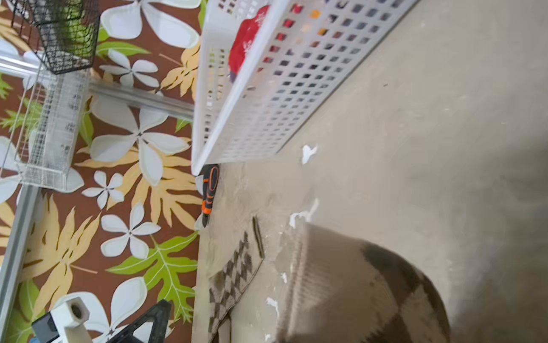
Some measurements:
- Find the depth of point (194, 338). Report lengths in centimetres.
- 67cm
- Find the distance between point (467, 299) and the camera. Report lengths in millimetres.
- 146mm
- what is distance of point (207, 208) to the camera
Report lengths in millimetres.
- 700mm
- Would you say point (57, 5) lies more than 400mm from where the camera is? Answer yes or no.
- yes
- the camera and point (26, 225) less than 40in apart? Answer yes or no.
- yes
